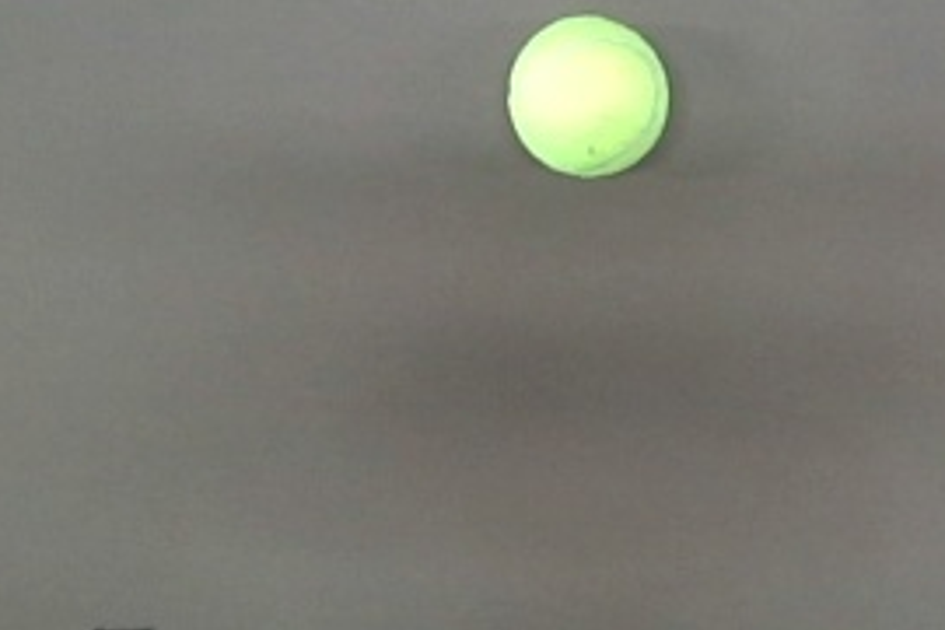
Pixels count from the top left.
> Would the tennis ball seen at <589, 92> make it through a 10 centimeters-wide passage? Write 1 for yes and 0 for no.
1
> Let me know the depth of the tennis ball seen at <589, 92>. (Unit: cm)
54.2
